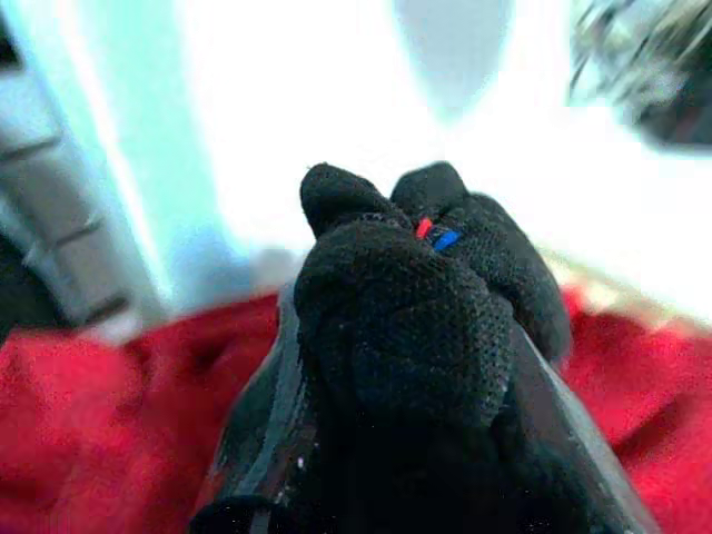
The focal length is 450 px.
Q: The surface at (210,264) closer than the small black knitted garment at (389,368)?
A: no
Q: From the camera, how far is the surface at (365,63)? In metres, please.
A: The camera is 0.239 metres from the surface at (365,63).
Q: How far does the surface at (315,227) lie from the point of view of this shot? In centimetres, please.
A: Its depth is about 8.7 centimetres.
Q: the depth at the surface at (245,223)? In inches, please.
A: It's about 9.2 inches away.
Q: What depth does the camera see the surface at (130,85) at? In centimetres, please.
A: Somewhere near 21.1 centimetres.
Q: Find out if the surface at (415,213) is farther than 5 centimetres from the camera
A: yes
